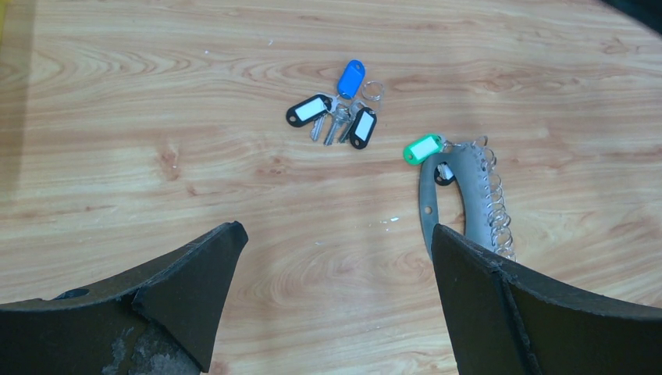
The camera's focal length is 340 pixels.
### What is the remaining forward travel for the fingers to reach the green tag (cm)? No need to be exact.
18

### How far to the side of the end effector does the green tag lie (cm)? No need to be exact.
10 to the right

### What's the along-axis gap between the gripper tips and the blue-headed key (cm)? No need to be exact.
23

